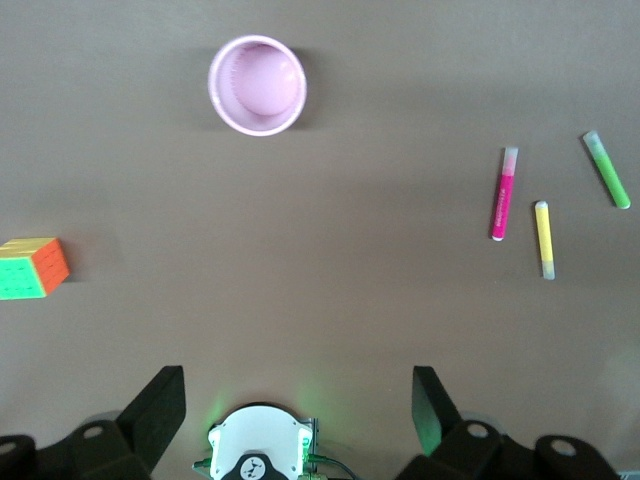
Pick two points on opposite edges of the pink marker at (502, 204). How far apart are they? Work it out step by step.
Real size: about 12.9 cm
Endpoints: (497, 240), (511, 147)
Size in the image = sqrt((511 - 497)^2 + (240 - 147)^2) = 94 px
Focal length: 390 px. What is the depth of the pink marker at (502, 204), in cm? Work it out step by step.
Distance = focal length * real size / size in the image = 390 * 12.9 / 94 = 53.5 cm
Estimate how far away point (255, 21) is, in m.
0.420
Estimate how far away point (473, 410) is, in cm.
71.2
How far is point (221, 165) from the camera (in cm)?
48.9
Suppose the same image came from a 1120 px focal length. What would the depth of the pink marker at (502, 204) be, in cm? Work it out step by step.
Distance = focal length * real size / size in the image = 1120 * 12.9 / 94 = 153.7 cm
